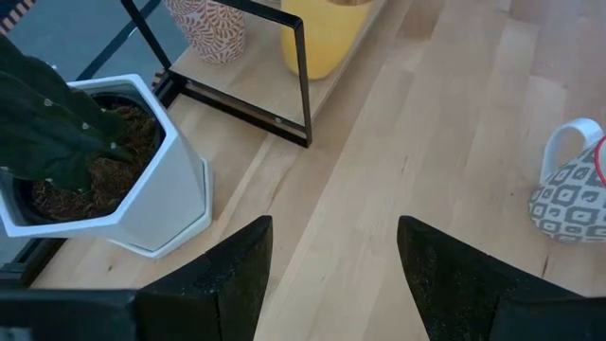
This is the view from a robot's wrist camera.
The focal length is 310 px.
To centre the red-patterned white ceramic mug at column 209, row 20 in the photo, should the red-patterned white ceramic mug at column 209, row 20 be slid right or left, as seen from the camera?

Right.

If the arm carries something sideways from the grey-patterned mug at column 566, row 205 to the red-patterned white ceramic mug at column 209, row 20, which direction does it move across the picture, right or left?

Left.

